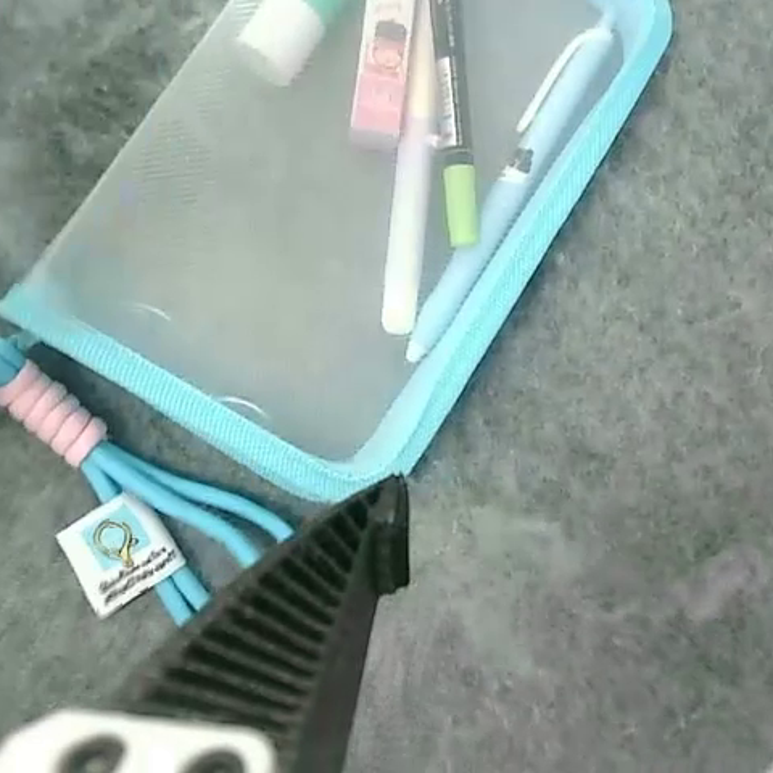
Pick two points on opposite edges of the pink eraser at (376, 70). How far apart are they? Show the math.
Real span ≈ 1.5 cm
Opposite edges: (357, 69), (404, 73)
Span in the image = √((404 - 357)² + (73 - 69)²) = 47 px
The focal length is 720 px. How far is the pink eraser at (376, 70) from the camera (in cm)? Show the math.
Depth = focal length × real span / span in the image = 720 × 1.5 / 47 = 23.0 cm
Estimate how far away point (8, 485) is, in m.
0.220
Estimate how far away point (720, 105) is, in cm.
26.7
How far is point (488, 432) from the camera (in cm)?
24.7
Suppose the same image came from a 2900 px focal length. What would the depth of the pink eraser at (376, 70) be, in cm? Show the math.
Depth = focal length × real span / span in the image = 2900 × 1.5 / 47 = 92.6 cm
